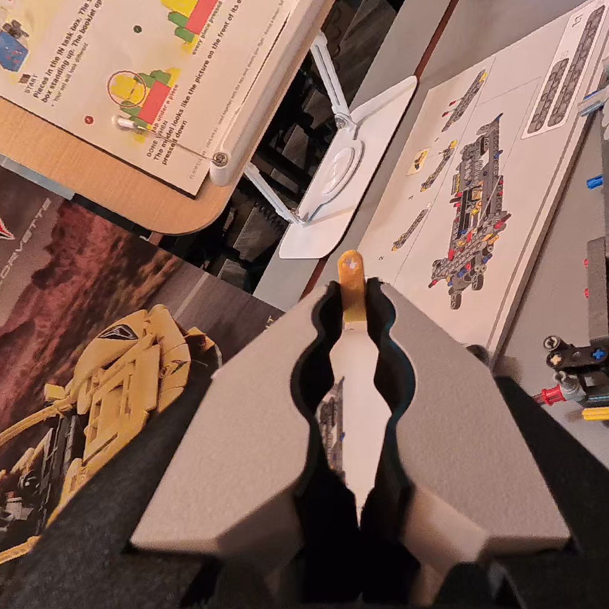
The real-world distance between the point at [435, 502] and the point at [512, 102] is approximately 32.2 cm.
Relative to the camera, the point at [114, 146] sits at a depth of 39.8 cm.
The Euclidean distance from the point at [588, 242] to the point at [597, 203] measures 3.3 cm.
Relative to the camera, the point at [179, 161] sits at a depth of 39.6 cm.
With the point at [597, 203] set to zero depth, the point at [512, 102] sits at 9.7 cm.
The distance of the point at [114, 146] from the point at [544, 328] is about 36.4 cm.
